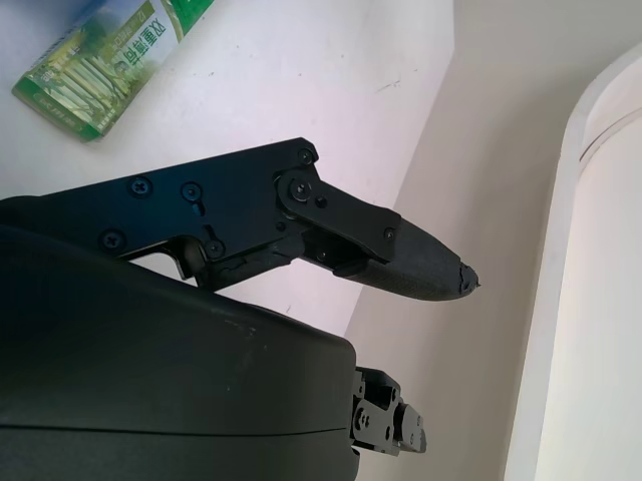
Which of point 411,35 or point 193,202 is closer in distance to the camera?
point 193,202

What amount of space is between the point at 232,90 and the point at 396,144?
39.6 cm

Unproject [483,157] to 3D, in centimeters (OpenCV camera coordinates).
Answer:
(31.3, -17.1, 80.2)

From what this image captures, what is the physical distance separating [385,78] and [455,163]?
331 mm

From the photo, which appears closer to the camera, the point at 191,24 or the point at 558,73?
the point at 191,24

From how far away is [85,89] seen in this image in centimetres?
17.9

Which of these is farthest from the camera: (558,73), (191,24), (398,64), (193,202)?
(558,73)

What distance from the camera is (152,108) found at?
0.227m

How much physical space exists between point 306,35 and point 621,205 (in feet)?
2.511

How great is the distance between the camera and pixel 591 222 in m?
0.797

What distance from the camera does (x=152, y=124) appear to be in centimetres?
22.9

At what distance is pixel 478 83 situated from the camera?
2.799 ft

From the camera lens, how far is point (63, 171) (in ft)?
0.634

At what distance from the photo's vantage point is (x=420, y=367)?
651 millimetres

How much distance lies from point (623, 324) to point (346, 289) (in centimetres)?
53.1

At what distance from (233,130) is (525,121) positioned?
0.734 meters

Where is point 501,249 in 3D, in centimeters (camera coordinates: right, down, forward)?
(31.9, 1.4, 73.0)

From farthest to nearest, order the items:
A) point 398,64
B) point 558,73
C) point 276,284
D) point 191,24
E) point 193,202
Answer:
point 558,73 > point 398,64 > point 276,284 > point 191,24 > point 193,202

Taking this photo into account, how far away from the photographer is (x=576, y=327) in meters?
0.731

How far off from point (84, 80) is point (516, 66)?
91.1 centimetres

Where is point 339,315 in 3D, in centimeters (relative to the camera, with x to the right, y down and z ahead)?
(1.5, 10.7, 57.3)

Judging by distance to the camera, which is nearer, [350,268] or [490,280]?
[350,268]

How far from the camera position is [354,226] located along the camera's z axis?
0.093m
